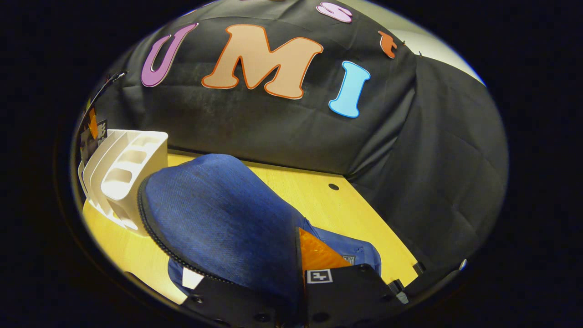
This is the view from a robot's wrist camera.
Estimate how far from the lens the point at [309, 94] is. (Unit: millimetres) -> 495 mm.
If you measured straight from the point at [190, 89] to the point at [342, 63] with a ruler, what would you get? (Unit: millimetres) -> 590 mm.
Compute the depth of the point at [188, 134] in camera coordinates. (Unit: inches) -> 17.5 in.
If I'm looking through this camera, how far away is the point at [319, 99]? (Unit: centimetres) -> 51.5 cm.
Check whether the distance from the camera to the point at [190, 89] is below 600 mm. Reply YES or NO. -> YES.
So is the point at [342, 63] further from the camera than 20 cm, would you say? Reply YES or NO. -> YES.
